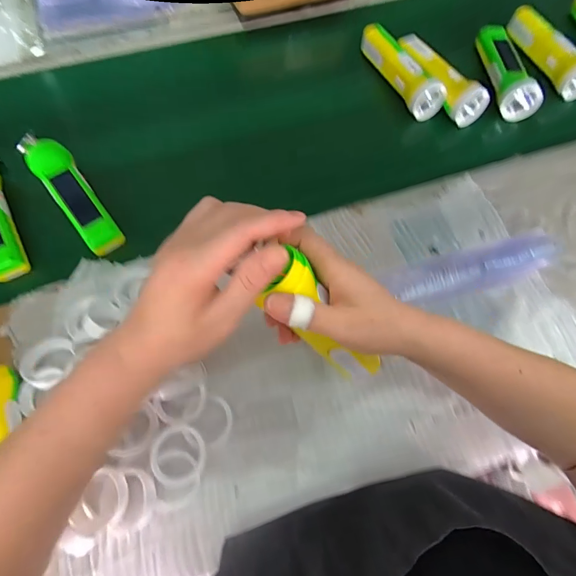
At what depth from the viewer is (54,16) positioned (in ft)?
1.69

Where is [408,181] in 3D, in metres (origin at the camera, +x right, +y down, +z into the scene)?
(0.188, -0.167, 0.556)

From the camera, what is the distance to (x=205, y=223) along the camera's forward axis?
234 millimetres

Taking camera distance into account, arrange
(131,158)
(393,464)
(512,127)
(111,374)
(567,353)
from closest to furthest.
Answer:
1. (111,374)
2. (393,464)
3. (567,353)
4. (512,127)
5. (131,158)

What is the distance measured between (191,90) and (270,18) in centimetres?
16.4

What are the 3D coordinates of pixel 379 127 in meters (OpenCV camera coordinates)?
(0.140, -0.247, 0.547)

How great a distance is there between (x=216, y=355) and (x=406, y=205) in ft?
1.01

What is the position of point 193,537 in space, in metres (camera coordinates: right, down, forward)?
(-0.088, 0.234, 0.333)

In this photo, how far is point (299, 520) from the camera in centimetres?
26.5

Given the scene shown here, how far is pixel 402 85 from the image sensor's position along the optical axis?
507mm

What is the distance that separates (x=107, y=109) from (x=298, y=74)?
307mm

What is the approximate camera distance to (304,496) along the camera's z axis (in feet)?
1.16

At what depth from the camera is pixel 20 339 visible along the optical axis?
40.2 cm

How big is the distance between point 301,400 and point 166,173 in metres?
0.45

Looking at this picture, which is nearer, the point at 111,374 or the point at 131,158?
the point at 111,374

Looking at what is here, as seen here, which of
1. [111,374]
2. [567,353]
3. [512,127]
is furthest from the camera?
[512,127]

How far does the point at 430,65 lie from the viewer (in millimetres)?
495

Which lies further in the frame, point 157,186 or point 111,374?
point 157,186

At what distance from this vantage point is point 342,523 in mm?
241

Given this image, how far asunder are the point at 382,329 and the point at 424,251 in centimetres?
23.6

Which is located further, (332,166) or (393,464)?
(332,166)

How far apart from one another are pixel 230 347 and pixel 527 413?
28.6 centimetres

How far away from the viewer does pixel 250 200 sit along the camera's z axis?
2.077 ft
